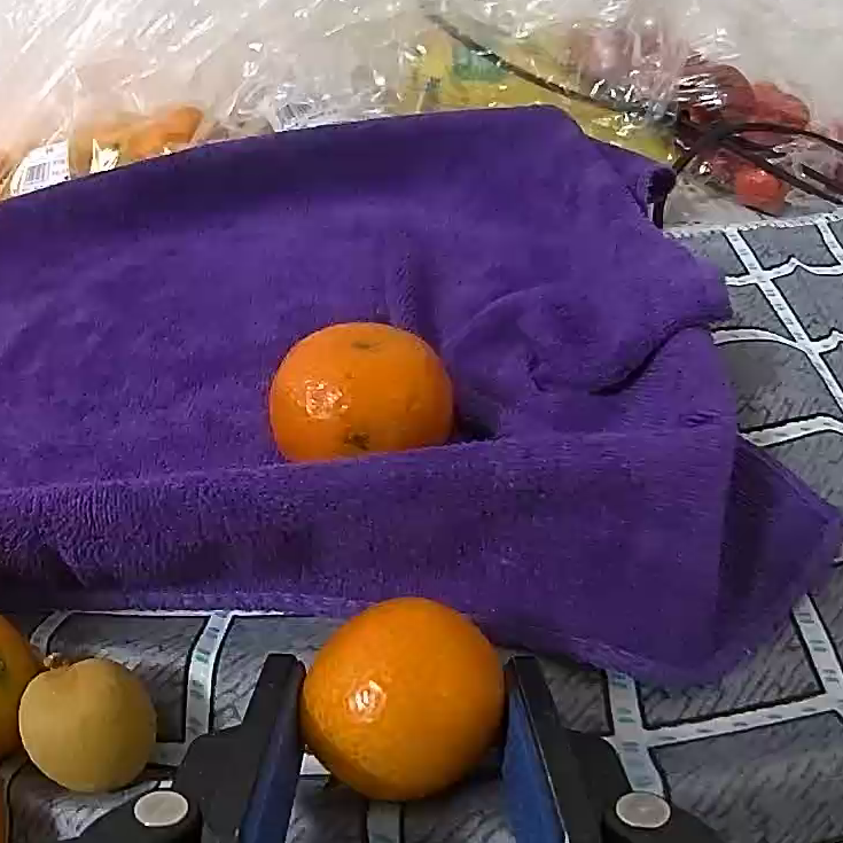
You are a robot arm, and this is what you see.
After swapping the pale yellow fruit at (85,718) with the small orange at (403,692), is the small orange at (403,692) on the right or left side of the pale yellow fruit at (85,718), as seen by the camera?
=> Left.
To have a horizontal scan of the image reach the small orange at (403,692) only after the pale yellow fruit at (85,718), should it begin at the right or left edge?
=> Left.
